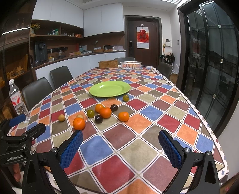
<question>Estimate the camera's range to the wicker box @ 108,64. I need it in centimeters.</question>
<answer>The depth is 111.5 centimeters.</answer>
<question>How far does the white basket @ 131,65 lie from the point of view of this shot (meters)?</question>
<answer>The camera is 0.980 meters from the white basket @ 131,65.</answer>
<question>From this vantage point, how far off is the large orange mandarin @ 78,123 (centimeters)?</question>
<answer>Roughly 23.9 centimeters.</answer>
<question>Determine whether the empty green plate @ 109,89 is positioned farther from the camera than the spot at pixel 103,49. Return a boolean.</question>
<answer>false</answer>
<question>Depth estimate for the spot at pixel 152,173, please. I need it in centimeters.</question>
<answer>I'd estimate 14.0 centimeters.</answer>
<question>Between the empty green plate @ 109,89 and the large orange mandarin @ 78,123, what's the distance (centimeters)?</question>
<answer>Estimated: 30.4 centimeters.</answer>
